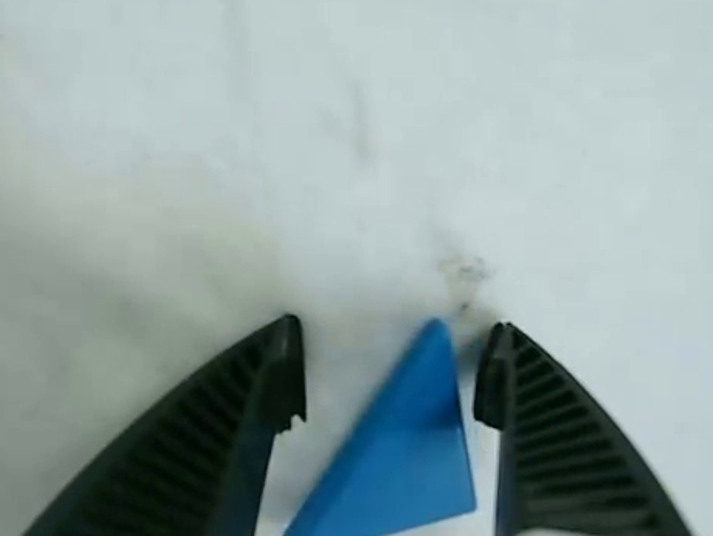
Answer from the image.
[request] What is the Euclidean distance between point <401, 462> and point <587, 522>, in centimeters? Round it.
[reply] Approx. 6 cm.
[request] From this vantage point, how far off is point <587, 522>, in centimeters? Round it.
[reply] Approx. 9 cm.
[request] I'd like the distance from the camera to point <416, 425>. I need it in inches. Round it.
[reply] Approx. 6 in.
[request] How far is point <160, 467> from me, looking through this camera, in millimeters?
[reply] Approx. 95 mm.
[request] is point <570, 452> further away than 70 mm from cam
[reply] Yes.
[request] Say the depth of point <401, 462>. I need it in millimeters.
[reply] Approx. 146 mm.
